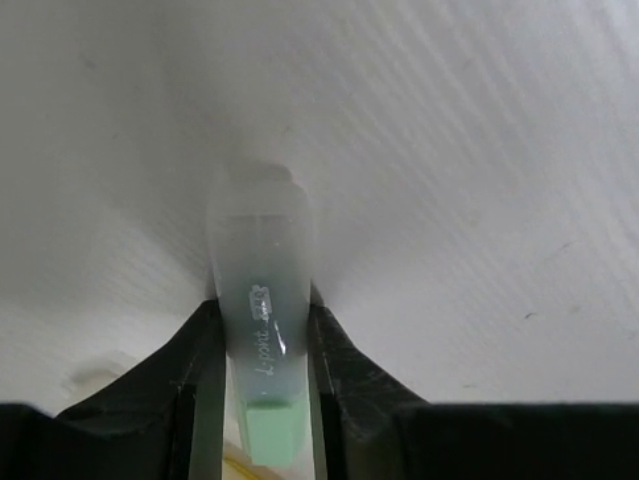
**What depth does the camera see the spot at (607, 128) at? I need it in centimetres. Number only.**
11.0

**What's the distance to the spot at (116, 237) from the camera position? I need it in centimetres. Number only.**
12.9

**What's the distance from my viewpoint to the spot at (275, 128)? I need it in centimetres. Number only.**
10.9

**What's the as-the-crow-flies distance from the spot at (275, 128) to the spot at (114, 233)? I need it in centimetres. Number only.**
5.1

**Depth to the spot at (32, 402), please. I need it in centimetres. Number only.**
18.3

